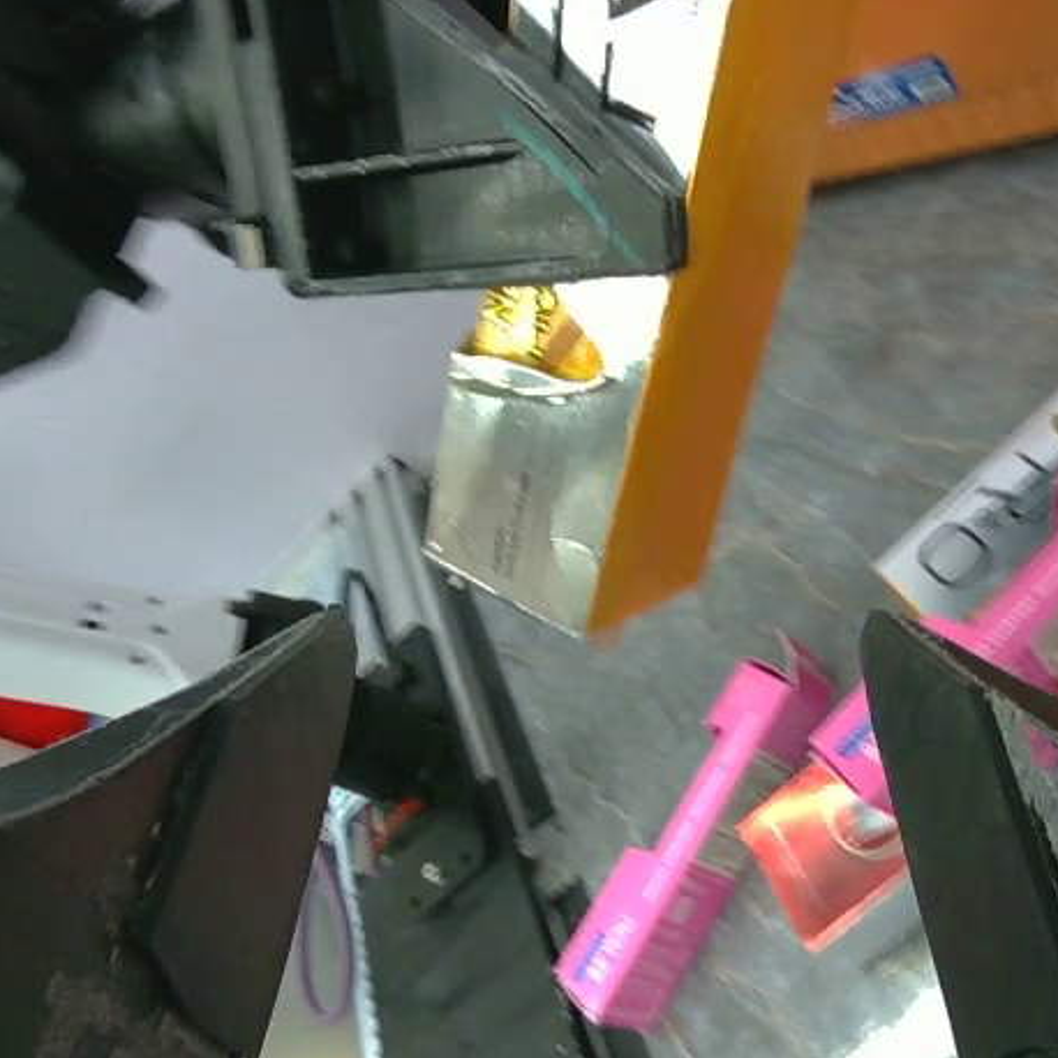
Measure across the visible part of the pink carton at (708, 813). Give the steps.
True span: about 17.4 cm
Edge pixels: (591, 1020), (801, 651)
Span in the image = sqrt((801 - 591)^2 + (1020 - 651)^2) = 425 px
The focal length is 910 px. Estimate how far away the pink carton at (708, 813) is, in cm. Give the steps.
Depth = focal length * true span / span in the image = 910 * 17.4 / 425 = 37.3 cm
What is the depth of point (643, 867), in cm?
38.3
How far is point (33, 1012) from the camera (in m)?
0.07
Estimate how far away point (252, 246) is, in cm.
18.5
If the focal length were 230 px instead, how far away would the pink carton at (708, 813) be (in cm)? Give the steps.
Depth = focal length * true span / span in the image = 230 * 17.4 / 425 = 9.4 cm
